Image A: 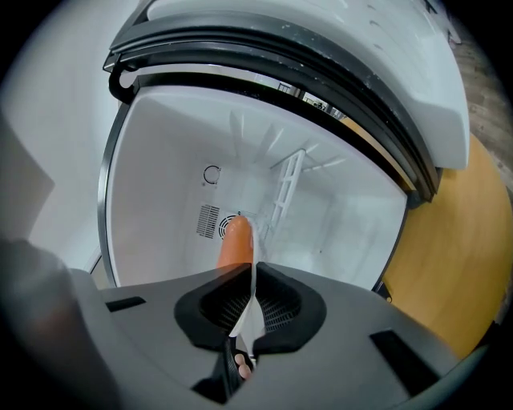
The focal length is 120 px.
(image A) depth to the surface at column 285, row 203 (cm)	14.2
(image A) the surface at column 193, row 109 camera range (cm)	9.9
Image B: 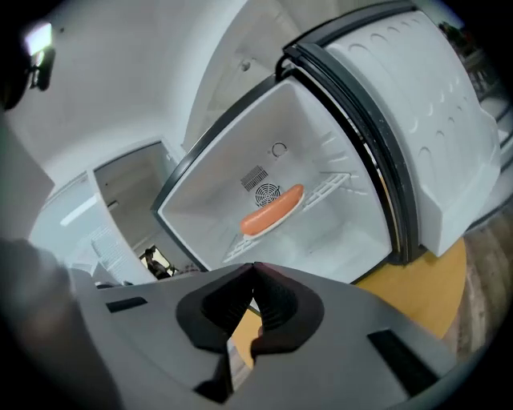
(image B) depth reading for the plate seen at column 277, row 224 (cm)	24.3
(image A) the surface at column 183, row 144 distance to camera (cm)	17.9
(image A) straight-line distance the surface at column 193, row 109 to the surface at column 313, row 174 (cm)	20.5
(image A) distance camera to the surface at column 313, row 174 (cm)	20.5
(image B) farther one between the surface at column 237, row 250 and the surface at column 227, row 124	surface at column 237, row 250
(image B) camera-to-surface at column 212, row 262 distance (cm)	26.7
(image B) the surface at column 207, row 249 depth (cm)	28.1
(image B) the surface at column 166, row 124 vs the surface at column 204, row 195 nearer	surface at column 204, row 195
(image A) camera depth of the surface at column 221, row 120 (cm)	11.3
